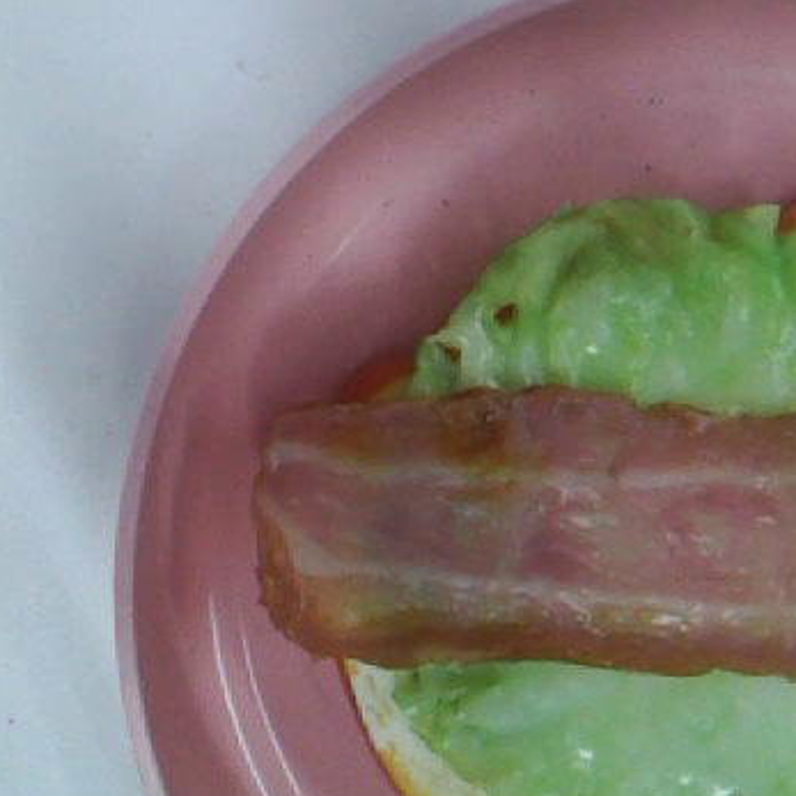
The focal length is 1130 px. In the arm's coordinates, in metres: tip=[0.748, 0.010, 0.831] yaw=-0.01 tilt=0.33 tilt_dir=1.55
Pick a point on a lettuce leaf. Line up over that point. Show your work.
Lettuce leaf: pixel (703, 785)
Where the gripper would land: (380, 515)
Gap right in the picture ≈ 0.053 m
Gap up in the picture ≈ -0.043 m
Picture right, in the arm's axes = (cos(yaw), sin(yaw)) = (cos(-0.01), sin(-0.01)) = (1.000, -0.010)
Picture up, in the arm's axes = (-sin(yaw), cos(yaw)) = (0.010, 1.000)
Move = gap right × picture right + gap up × picture up = 0.053 × (1.000, -0.010) + (-0.043) × (0.010, 1.000) = (0.053, -0.044) m
New position = tip + move = (0.748, 0.010) + (0.053, -0.044) = (0.801, -0.034) m
Distance to move = √(0.053² + (-0.044)²) = 0.069 m
Lined up already (within 0.02 m)? 0.069 ≥ 0.02, so no
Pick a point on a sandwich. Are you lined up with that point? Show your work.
Sandwich: pixel (556, 542)
Where the gripper would land: (380, 515)
Gap right in the picture ≈ 0.028 m
Gap up in the picture ≈ -0.004 m
Picture right, in the arm's axes = (cos(yaw), sin(yaw)) = (cos(-0.01), sin(-0.01)) = (1.000, -0.010)
Picture up, in the arm's axes = (-sin(yaw), cos(yaw)) = (0.010, 1.000)
Move = gap right × picture right + gap up × picture up = 0.028 × (1.000, -0.010) + (-0.004) × (0.010, 1.000) = (0.028, -0.004) m
New position = tip + move = (0.748, 0.010) + (0.028, -0.004) = (0.776, 0.006) m
Distance to move = √(0.028² + (-0.004)²) = 0.028 m
Lined up (within 0.02 m)? 0.028 ≥ 0.02, so no
